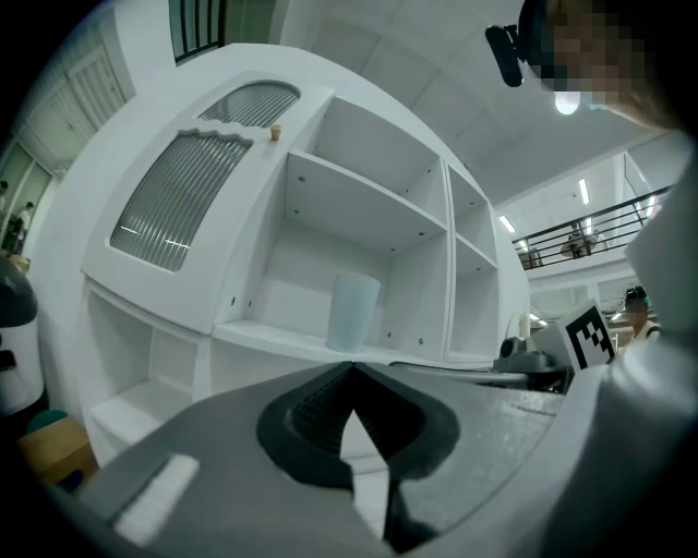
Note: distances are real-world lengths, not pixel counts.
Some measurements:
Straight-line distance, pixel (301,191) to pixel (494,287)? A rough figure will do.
Approx. 64 centimetres.
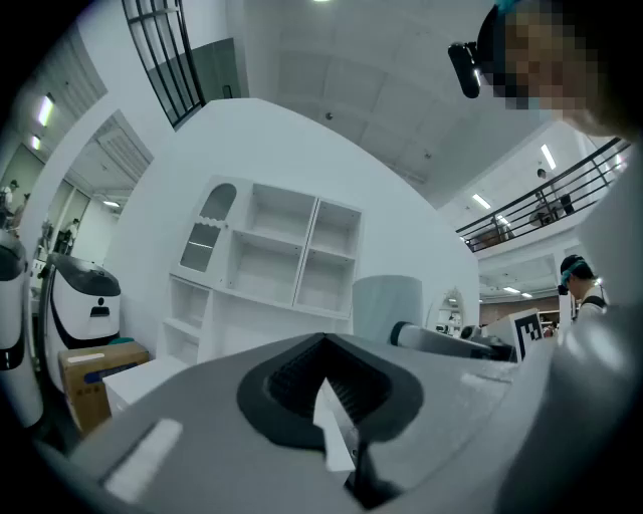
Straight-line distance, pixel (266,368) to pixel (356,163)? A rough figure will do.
Approx. 163 centimetres.
